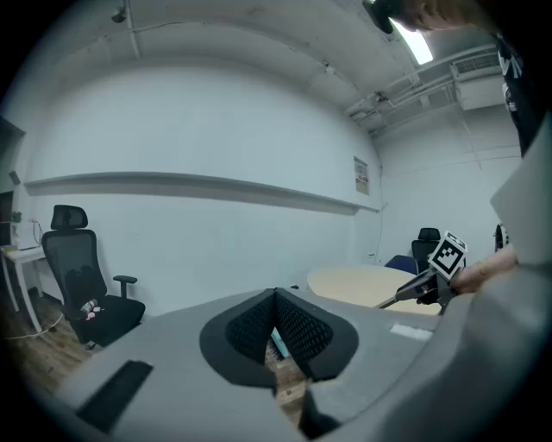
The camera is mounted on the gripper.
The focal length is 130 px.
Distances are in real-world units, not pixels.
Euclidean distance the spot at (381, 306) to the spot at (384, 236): 2.04 m
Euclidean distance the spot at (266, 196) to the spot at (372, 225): 1.98 m
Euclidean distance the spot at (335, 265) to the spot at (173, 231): 1.55 m
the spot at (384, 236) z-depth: 1.95 m
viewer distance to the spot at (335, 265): 1.22 m
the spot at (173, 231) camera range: 0.95 m
